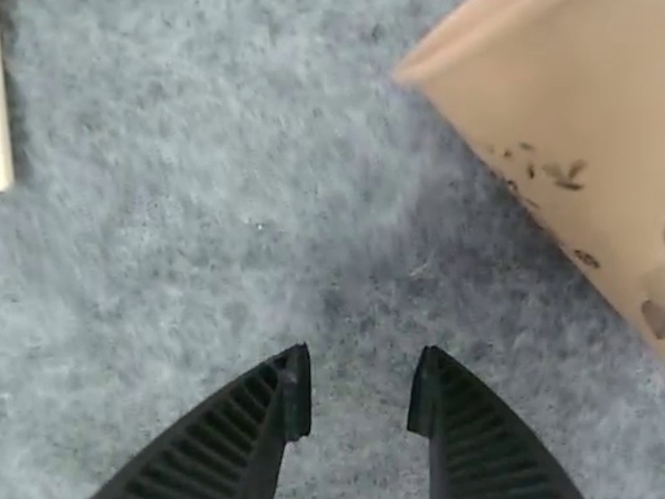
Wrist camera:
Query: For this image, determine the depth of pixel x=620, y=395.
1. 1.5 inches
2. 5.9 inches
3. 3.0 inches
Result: 2. 5.9 inches
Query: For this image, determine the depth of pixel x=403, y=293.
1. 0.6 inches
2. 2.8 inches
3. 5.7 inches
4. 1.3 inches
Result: 3. 5.7 inches
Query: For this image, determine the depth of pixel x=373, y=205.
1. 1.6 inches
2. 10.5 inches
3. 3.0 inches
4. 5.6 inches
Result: 4. 5.6 inches
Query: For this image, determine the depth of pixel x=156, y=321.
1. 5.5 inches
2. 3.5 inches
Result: 1. 5.5 inches
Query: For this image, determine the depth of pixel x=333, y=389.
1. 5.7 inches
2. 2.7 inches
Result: 1. 5.7 inches
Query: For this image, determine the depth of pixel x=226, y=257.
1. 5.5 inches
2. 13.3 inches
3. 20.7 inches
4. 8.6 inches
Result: 1. 5.5 inches
